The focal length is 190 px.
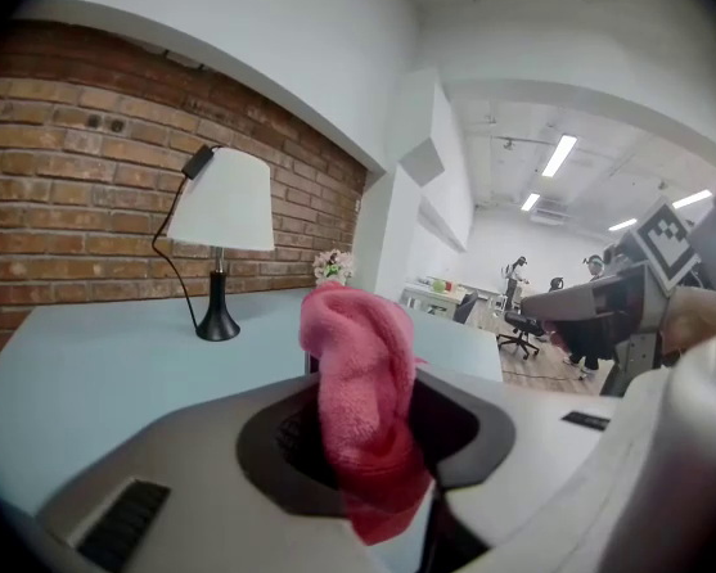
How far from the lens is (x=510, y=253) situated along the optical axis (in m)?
3.997

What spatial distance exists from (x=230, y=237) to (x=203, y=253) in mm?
342

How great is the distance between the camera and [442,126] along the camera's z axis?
0.864 meters

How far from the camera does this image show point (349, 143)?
2.240 ft

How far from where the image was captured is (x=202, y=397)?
0.208m

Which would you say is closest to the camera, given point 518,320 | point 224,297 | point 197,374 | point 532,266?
point 197,374

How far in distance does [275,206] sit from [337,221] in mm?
343

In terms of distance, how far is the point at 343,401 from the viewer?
0.227ft

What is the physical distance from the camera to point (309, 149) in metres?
0.658

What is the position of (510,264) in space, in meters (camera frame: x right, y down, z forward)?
(3.768, -0.510, 4.016)

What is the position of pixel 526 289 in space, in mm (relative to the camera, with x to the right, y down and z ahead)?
(4070, 135, 3816)

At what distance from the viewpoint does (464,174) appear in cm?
264.3

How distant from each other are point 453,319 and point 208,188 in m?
1.380

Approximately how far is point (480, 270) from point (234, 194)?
531.2 cm

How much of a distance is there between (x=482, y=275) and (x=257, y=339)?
17.229 ft

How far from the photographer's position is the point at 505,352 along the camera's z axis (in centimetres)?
203.8

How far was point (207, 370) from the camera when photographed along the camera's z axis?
258 mm

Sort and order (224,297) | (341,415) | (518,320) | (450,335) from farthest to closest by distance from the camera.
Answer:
(518,320) → (450,335) → (224,297) → (341,415)

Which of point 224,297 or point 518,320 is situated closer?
point 224,297

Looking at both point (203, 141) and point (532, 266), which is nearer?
point (203, 141)

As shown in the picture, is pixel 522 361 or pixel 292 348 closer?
pixel 292 348

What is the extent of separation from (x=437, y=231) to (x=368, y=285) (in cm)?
198.7

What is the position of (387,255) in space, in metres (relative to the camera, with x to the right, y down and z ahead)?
(0.160, -0.170, 1.027)
